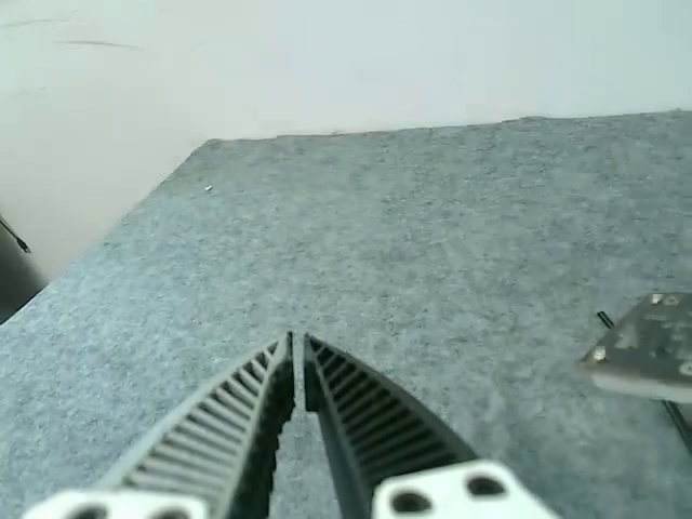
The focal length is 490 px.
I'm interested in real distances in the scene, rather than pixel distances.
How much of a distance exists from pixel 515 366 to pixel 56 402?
11.19 inches

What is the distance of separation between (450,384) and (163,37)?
1.578 feet

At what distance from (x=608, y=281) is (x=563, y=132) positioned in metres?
0.179

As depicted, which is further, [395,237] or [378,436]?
[395,237]

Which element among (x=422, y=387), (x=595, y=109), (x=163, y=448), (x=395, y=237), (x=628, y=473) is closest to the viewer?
(x=163, y=448)

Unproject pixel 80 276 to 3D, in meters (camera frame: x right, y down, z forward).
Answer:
(-0.233, 0.014, 0.434)

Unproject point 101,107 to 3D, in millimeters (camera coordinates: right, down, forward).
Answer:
(-315, -198, 635)

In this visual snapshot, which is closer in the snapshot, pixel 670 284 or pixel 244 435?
pixel 244 435

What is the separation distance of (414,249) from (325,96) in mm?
236

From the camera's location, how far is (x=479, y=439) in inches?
8.83

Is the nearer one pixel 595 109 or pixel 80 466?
pixel 80 466

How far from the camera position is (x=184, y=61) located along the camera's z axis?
21.18 inches

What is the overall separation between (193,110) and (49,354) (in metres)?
0.332

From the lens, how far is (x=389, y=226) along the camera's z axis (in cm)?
36.9

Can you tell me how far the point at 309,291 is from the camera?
33.6cm

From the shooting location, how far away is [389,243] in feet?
1.158

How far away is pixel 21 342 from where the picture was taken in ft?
1.247

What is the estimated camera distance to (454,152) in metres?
0.427

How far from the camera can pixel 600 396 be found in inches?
8.86

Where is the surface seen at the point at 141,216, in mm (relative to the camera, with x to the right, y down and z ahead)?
(-204, -44, 494)

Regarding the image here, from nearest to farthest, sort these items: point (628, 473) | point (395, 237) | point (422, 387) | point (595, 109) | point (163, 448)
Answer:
point (163, 448)
point (628, 473)
point (422, 387)
point (395, 237)
point (595, 109)

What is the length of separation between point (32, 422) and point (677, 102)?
0.518 m

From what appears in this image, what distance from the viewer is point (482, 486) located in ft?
0.248
